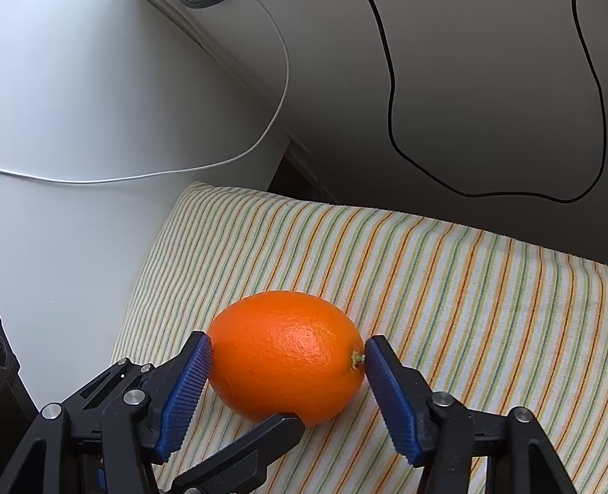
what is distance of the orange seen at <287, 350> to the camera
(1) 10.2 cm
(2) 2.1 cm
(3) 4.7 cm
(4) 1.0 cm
1

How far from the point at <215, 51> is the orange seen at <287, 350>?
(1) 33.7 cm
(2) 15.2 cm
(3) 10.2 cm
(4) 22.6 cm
1

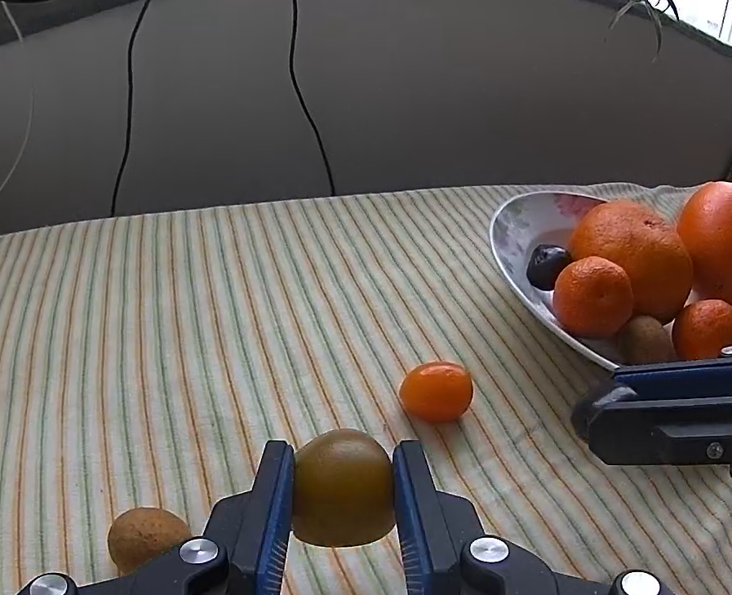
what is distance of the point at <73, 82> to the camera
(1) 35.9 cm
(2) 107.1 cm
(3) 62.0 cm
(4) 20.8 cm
1

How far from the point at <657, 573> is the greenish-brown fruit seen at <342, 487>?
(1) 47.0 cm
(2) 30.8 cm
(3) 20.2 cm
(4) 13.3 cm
4

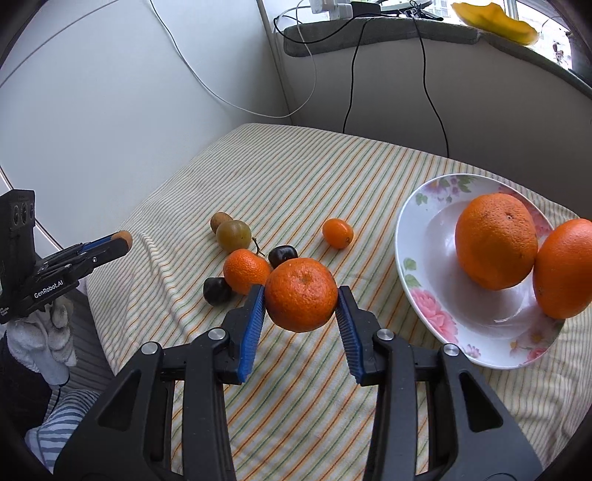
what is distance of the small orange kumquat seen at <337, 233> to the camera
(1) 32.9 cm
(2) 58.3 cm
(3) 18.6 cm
3

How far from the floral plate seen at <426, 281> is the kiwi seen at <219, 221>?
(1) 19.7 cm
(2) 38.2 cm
1

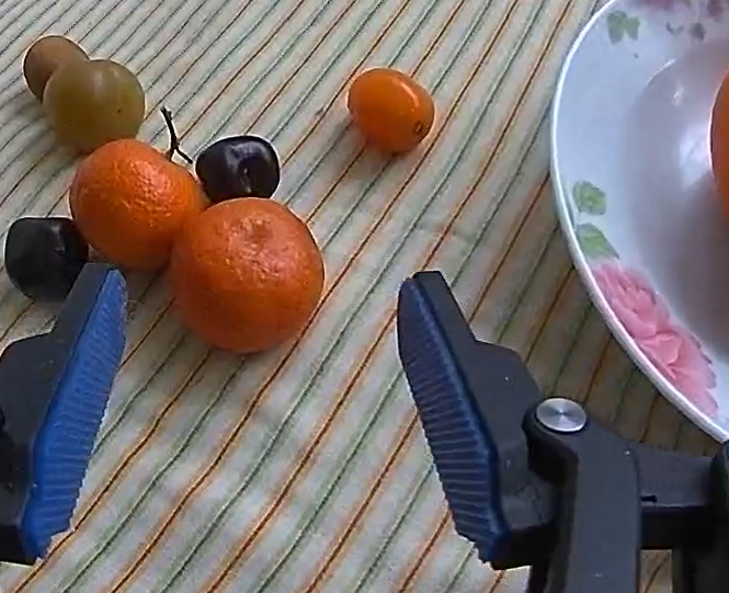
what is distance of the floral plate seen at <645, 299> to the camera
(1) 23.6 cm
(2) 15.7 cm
2

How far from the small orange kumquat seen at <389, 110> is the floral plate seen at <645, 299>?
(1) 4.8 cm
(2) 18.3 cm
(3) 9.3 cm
3

